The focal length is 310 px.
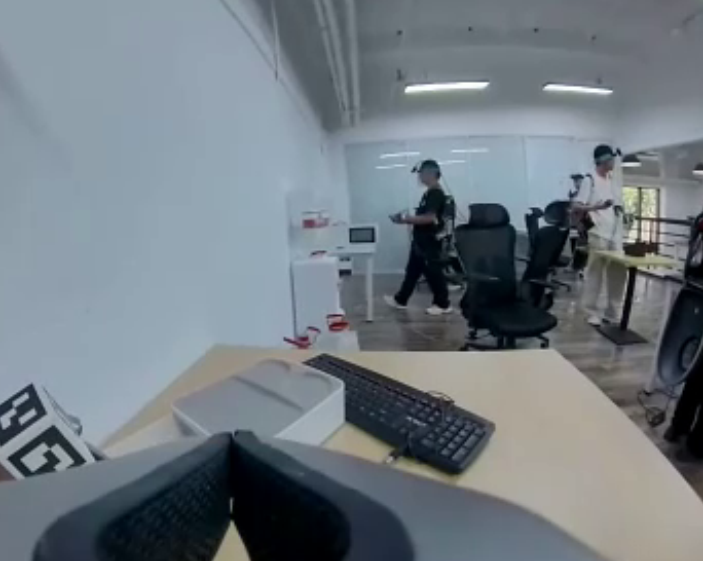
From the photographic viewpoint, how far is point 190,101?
747mm

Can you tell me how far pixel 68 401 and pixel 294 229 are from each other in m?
1.664

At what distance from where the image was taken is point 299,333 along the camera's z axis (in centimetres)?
202.5

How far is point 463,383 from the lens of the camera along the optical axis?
28.06 inches

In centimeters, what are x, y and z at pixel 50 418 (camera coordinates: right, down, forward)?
(-22.2, 11.3, 15.3)

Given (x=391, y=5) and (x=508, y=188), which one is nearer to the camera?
(x=391, y=5)

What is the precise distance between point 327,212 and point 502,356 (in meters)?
1.373

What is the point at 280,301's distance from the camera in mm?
1719

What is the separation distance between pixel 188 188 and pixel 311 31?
3289mm

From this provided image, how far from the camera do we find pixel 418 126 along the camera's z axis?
195.57 inches

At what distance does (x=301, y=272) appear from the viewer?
76.68 inches

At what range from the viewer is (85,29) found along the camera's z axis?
0.340 meters

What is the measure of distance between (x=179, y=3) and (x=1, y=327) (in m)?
1.031

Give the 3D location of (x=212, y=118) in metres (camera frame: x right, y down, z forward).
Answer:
(-0.430, -0.555, 0.897)

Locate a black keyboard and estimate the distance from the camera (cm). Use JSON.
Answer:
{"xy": [397, 409], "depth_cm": 57.2}

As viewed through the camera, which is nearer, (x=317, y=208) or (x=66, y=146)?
(x=66, y=146)

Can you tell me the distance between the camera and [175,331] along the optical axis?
0.680 metres

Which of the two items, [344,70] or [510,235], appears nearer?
[510,235]
